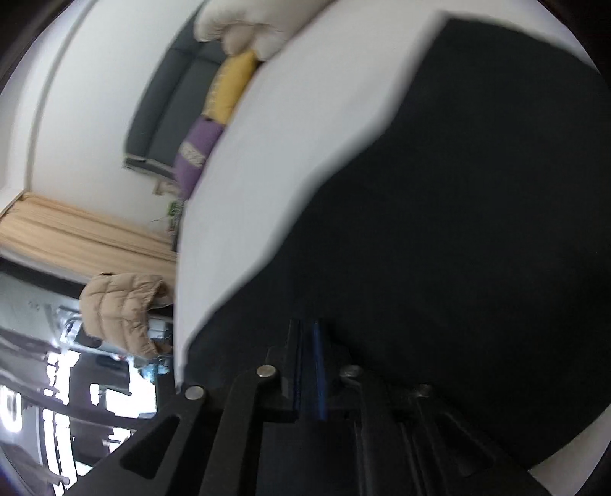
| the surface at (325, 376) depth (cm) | 8 |
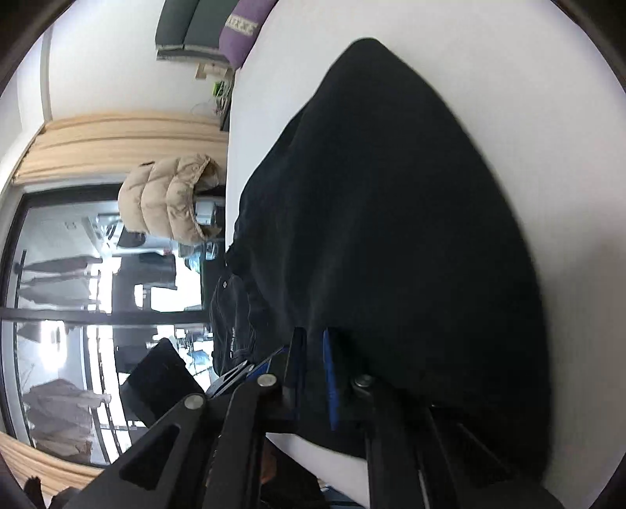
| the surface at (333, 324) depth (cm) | 14 |
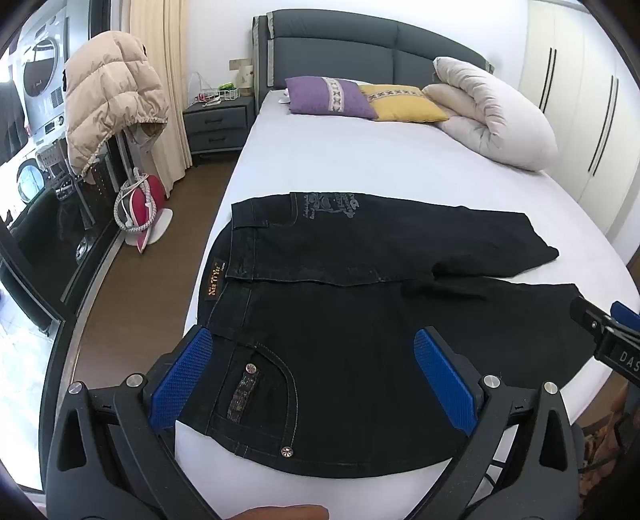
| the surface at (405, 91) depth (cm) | 107 |
